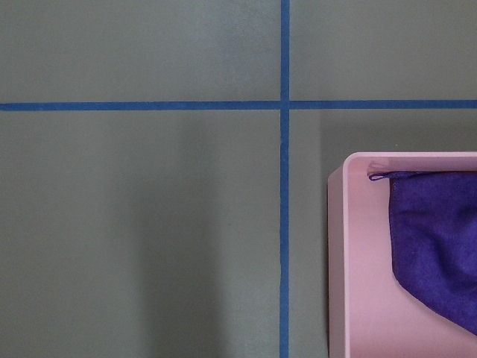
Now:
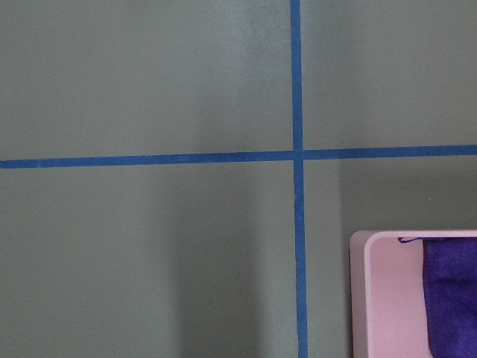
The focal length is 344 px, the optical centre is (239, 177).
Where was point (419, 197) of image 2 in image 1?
[388, 143]
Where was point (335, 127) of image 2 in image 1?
[317, 81]
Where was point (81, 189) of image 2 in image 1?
[81, 131]
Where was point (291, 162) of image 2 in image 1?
[278, 111]
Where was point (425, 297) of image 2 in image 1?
[391, 228]
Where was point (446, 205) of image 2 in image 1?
[409, 150]
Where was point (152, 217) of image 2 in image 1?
[150, 158]
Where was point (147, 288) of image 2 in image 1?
[144, 223]
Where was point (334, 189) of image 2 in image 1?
[315, 136]
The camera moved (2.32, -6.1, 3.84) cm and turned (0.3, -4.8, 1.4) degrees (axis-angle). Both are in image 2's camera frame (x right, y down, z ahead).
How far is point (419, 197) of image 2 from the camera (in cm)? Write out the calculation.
Match in image 1: (388, 143)
Lens distortion: small
Without the rotation = (388, 143) rotated by (-0.3, 4.8, -1.4) degrees = (423, 139)
Disparity in y = 139 - 197 = -58 px
Pixels from centre = 139 - 177 = -38 px
Depth = (focal length * move down - pixels from centre * move ahead) / disparity = (344 * (-6.1) - (-38) * 3.84) / (-58) = (-2098.4 - (-145.92)) / (-58) = -1952.48 / (-58) = 33.7 cm
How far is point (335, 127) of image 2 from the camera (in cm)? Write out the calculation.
Match in image 1: (317, 81)
Lens distortion: small
Without the rotation = (317, 81) rotated by (-0.3, 4.8, -1.4) degrees = (345, 79)
Disparity in y = 79 - 127 = -48 px
Pixels from centre = 79 - 177 = -98 px
Depth = (focal length * move down - pixels from centre * move ahead) / disparity = (344 * (-6.1) - (-98) * 3.84) / (-48) = (-2098.4 - (-376.32)) / (-48) = -1722.08 / (-48) = 35.9 cm
